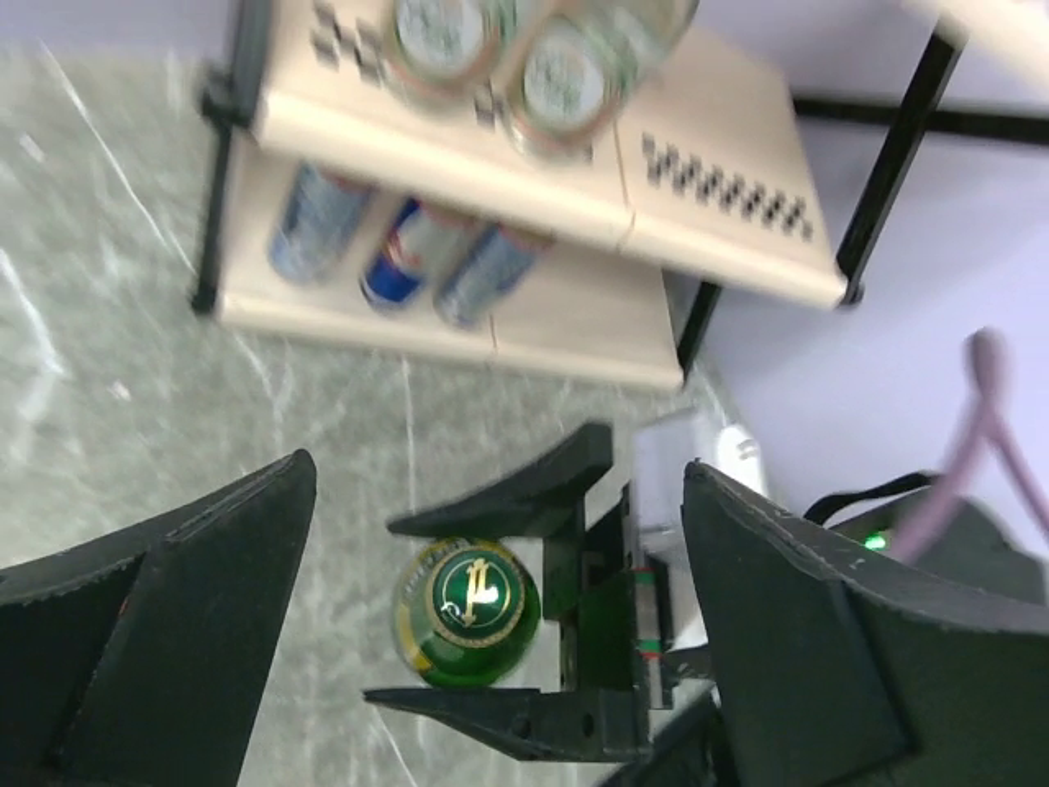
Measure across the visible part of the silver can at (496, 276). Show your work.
Physical size ≈ 4.3 cm
Edges: (469, 254), (512, 290)
Size in pixels = √((512 − 469)² + (290 − 254)²) = 56 px
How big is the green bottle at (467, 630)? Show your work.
Physical size ≈ 5.5 cm
Edges: (467, 538), (467, 686)
Size in pixels = 686 − 538 = 148 px
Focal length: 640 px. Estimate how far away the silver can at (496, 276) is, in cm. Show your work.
Depth = focal length × physical size ÷ size in pixels = 640 × 4.3 ÷ 56 = 49.1 cm
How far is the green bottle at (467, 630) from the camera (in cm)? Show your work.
Depth = focal length × physical size ÷ size in pixels = 640 × 5.5 ÷ 148 = 23.8 cm
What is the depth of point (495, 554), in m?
0.256
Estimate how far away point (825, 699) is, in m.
0.080
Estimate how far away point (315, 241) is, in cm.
45.7
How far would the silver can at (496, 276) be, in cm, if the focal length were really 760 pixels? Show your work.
Depth = focal length × physical size ÷ size in pixels = 760 × 4.3 ÷ 56 = 58.4 cm
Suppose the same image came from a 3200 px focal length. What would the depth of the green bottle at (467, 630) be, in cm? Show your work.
Depth = focal length × physical size ÷ size in pixels = 3200 × 5.5 ÷ 148 = 118.9 cm
